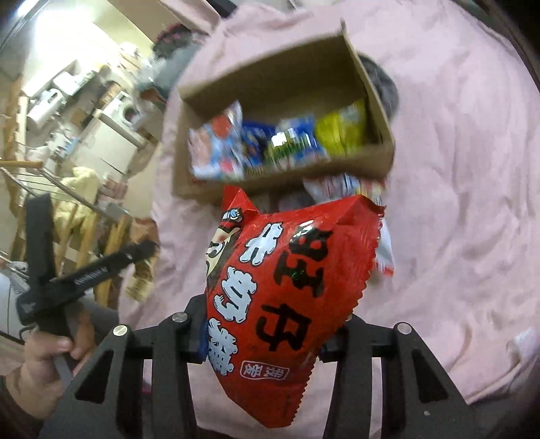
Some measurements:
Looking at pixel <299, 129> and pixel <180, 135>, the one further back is pixel <180, 135>.
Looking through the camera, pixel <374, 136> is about 208 millimetres away.
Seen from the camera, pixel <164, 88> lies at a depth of 471 millimetres.
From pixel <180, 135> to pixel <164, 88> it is 366 millimetres.
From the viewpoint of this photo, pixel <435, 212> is 168 millimetres away.
